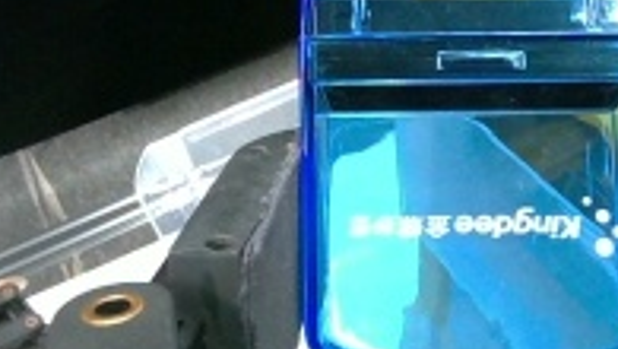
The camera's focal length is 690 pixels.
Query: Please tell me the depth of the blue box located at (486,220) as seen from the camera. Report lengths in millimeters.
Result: Around 96 mm.
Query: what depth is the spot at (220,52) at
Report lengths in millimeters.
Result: 1463 mm.
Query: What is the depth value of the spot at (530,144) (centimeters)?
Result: It's about 9.9 cm away.
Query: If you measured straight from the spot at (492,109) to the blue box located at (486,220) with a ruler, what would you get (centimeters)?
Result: That's roughly 1.7 cm.
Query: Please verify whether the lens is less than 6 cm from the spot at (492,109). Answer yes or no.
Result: no
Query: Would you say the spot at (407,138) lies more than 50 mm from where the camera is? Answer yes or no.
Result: yes
